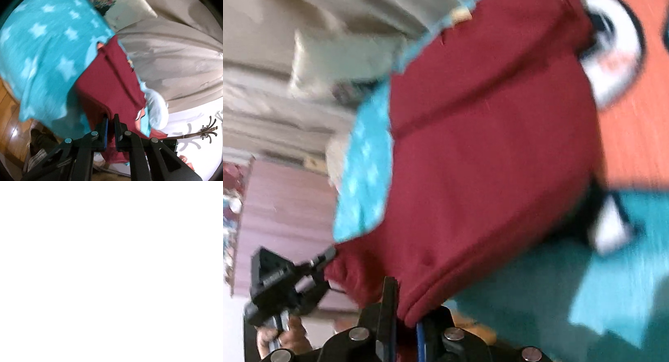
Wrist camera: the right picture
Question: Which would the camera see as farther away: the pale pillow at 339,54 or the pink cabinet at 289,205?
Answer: Of the two, the pale pillow at 339,54 and the pink cabinet at 289,205, the farther is the pink cabinet.

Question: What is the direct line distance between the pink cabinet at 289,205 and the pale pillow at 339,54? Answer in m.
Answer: From the pink cabinet at 289,205 to the pale pillow at 339,54 it is 1.659 m.

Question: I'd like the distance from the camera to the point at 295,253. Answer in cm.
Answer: The camera sees the point at 295,253 at a depth of 167.2 cm.

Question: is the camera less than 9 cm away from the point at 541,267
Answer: no

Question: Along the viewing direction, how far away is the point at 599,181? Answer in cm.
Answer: Along the camera's viewing axis, the point at 599,181 is 13.6 cm out.

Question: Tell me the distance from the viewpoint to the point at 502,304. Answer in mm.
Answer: From the viewpoint of this photo, the point at 502,304 is 173 mm away.

